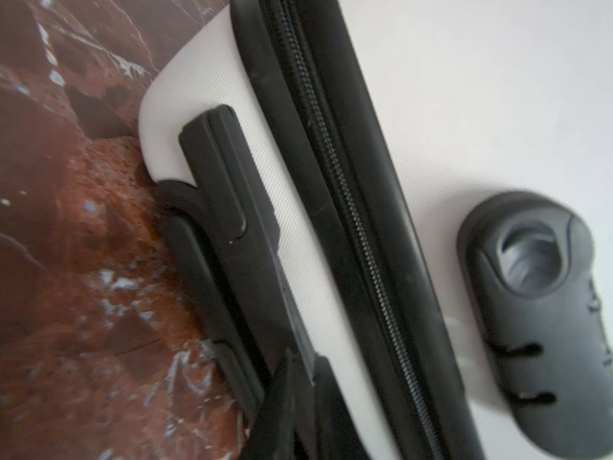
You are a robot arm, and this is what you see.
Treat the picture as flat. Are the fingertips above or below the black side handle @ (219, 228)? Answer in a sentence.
In the picture, the fingertips are below the black side handle @ (219, 228).
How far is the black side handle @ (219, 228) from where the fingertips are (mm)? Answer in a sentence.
The distance from the fingertips to the black side handle @ (219, 228) is 57mm.
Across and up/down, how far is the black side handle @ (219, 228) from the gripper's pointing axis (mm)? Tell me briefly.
You'd move 31mm left and 38mm up.
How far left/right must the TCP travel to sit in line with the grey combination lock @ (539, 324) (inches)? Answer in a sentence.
The lateral shift required before the jaws line up with the grey combination lock @ (539, 324) is 2.7in right.
